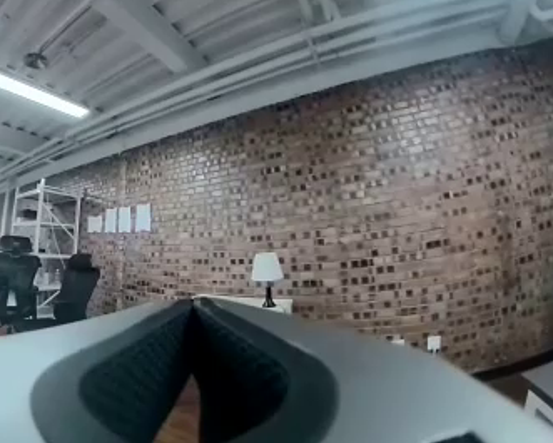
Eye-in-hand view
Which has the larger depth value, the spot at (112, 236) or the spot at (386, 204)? The spot at (112, 236)
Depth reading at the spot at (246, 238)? 6.8 ft
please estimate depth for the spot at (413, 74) 5.8 ft
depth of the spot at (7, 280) 4.8 ft
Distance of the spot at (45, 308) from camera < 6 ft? No
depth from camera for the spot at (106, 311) 8.0 ft
